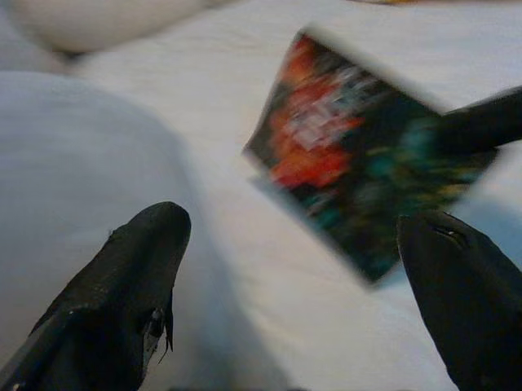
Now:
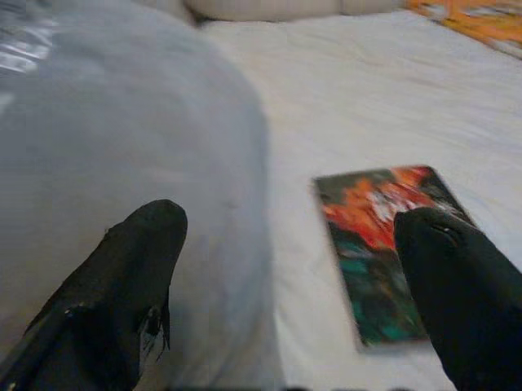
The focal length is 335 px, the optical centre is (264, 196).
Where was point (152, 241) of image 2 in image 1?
on the gripper
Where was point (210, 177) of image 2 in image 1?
hidden
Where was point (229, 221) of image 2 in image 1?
hidden
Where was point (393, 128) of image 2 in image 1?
hidden
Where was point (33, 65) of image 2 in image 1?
out of view
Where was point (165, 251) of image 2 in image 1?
on the gripper
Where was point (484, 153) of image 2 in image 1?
hidden
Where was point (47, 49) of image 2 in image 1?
out of view
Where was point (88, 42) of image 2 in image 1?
out of view
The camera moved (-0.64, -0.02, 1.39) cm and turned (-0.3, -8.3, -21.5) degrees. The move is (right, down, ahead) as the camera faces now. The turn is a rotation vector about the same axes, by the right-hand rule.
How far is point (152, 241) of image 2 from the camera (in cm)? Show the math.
In image 1: it moves with the camera, so can't triangulate
Depth by eye ≈ 7.7 cm
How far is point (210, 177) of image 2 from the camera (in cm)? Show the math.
In image 1: hidden, so can't triangulate
Depth by eye ≈ 21.6 cm
